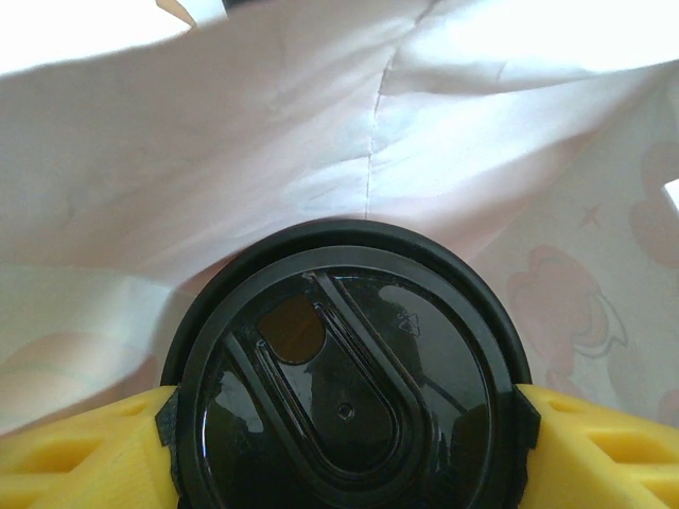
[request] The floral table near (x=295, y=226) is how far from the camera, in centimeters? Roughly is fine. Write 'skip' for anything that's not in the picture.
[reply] skip
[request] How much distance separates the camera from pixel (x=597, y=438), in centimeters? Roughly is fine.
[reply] 7 cm.
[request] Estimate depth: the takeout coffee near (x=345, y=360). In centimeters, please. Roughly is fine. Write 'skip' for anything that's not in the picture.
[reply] 9 cm.
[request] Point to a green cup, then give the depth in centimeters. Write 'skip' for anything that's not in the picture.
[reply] skip
